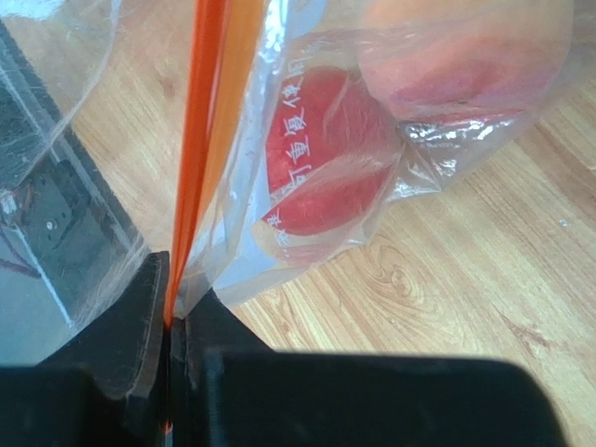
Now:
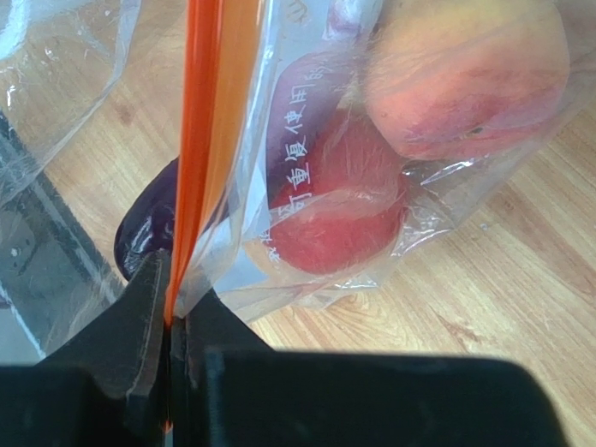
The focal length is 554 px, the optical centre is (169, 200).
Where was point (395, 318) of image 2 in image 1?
[452, 315]
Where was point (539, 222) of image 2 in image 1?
out of view
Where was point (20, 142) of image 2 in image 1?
[59, 113]
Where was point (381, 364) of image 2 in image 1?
on the gripper
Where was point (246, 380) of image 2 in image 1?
on the gripper
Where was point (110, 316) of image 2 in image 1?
on the gripper
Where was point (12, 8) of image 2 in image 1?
out of view
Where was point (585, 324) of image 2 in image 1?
out of view
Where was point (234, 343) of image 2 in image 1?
on the gripper
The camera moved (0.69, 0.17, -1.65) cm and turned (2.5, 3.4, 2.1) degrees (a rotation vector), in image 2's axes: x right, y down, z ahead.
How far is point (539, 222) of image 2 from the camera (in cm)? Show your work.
Same point in image 1: out of view, so can't triangulate
Estimated depth: about 25.5 cm
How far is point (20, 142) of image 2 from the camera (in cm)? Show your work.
Same point in image 1: (59, 113)
Lens distortion: small
Without the rotation = (59, 113) rotated by (-2.5, -3.4, -2.1) degrees = (22, 141)
Disparity in x = 22 - 20 = 2 px, too small to triangulate
Estimated depth: about 51.2 cm
